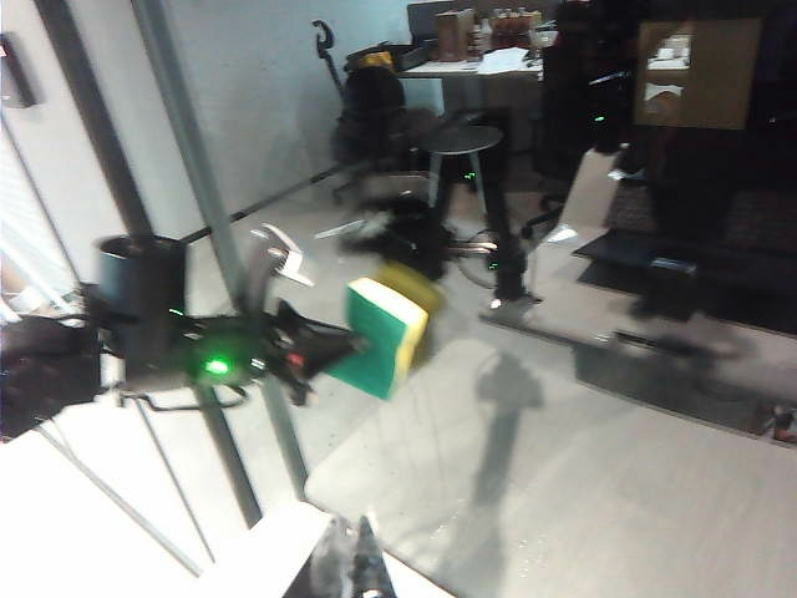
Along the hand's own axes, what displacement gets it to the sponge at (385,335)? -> Left by 17 mm, down by 211 mm, forward by 349 mm.
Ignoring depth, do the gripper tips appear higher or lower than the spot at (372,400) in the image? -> Lower.
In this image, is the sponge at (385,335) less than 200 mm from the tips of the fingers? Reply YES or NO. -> NO.
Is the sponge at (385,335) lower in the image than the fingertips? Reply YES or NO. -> NO.
